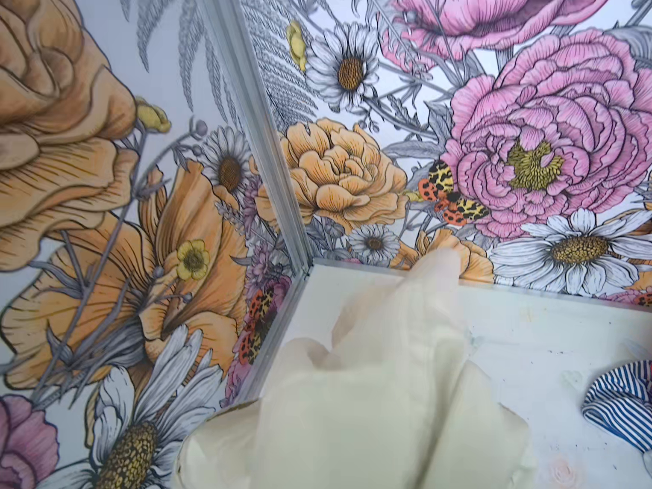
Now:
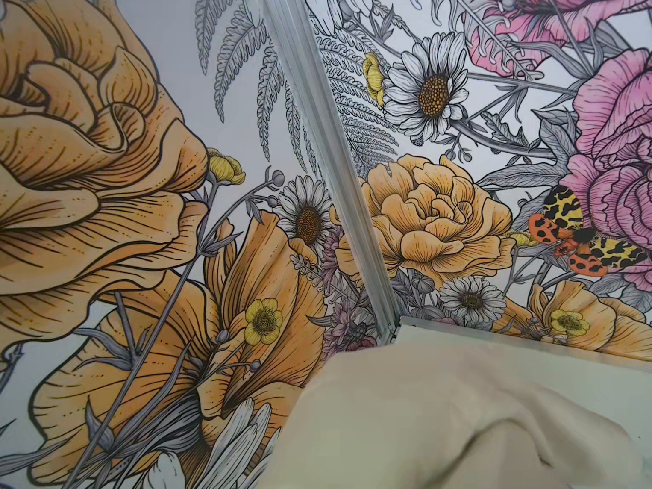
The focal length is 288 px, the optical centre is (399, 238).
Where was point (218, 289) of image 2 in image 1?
[152, 230]
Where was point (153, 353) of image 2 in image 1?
[99, 285]
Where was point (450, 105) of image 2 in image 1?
[364, 84]
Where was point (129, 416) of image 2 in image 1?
[84, 337]
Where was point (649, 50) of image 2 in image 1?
[495, 77]
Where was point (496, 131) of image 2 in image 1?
[398, 112]
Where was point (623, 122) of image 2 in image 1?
[479, 121]
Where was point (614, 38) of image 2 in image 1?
[476, 64]
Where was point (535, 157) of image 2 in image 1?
[425, 136]
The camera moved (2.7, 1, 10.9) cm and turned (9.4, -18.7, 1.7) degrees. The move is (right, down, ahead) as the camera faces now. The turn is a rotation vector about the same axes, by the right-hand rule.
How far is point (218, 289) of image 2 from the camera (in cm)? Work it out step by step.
Same point in image 1: (152, 230)
Lens distortion: small
Without the rotation = (152, 230) rotated by (-9.4, 18.7, -1.7) degrees = (282, 280)
Disparity in x = 282 − 218 = 64 px
Pixels from centre = 282 − 399 = -117 px
Depth = (focal length × move right − pixels from centre × move ahead) ÷ disparity = (288 × 2.7 − (-117) × 10.9) ÷ 64 = (777.6 − (-1275.3)) ÷ 64 = 2052.9 ÷ 64 = 32.1 cm
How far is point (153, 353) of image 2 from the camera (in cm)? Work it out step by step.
Same point in image 1: (99, 285)
Lens distortion: small, but non-square pixels can throw off triangulation
Estimated depth ≈ 26.9 cm
